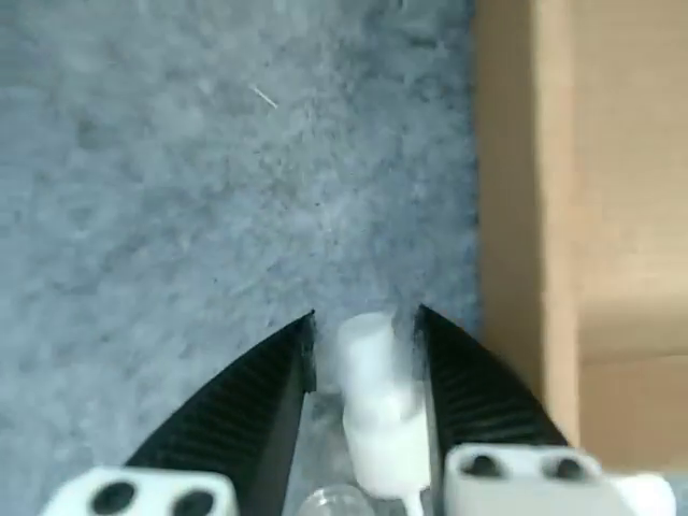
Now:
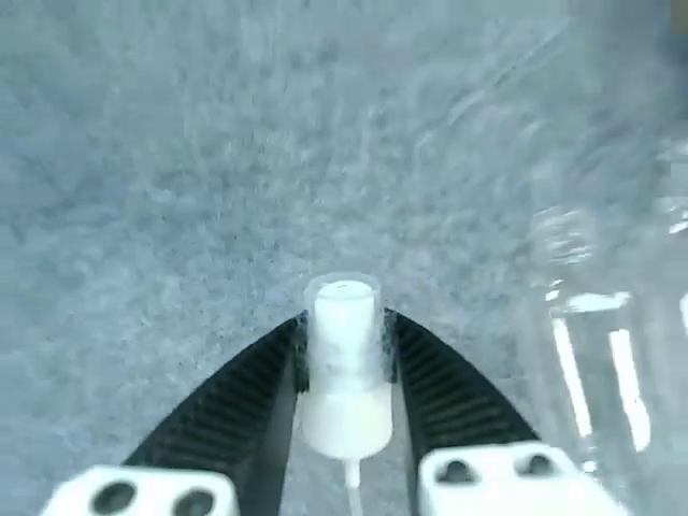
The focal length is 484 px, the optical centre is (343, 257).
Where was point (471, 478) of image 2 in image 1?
on the gripper
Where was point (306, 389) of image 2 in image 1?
moved
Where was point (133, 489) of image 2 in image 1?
on the gripper
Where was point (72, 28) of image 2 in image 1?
out of view
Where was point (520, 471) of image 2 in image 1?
on the gripper
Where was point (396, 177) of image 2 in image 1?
hidden
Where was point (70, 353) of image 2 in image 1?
out of view
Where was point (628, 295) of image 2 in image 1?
out of view
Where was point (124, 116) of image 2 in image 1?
out of view
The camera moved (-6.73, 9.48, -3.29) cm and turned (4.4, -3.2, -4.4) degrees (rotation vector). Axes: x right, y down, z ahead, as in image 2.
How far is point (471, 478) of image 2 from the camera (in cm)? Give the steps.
Match in image 1: it moves with the camera, so can't triangulate
Depth ≈ 7.8 cm
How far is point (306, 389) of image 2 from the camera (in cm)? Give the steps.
Match in image 1: it moved, so can't triangulate
Depth ≈ 12.8 cm
